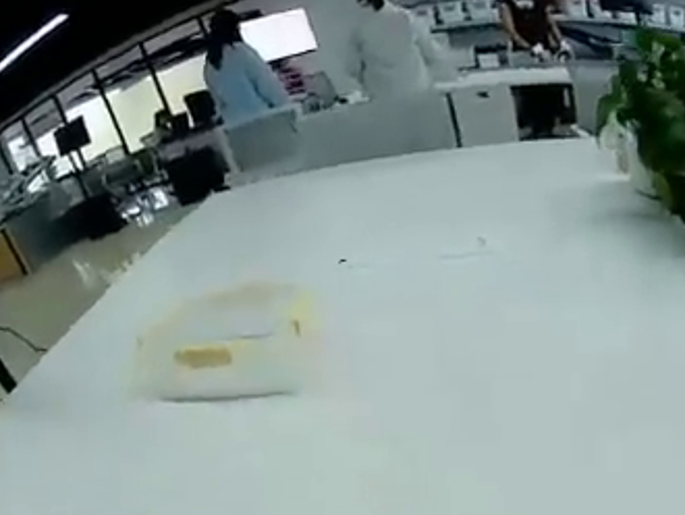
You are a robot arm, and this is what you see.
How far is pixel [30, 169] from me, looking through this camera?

I'd estimate 174.4 in.

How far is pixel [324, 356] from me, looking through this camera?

I'd estimate 18.3 in.

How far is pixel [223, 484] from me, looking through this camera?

I'd estimate 12.7 in.

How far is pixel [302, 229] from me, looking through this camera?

I'd estimate 32.7 in.

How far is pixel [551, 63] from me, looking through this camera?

I'd estimate 137.7 in.

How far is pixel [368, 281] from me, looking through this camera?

I'd estimate 23.2 in.

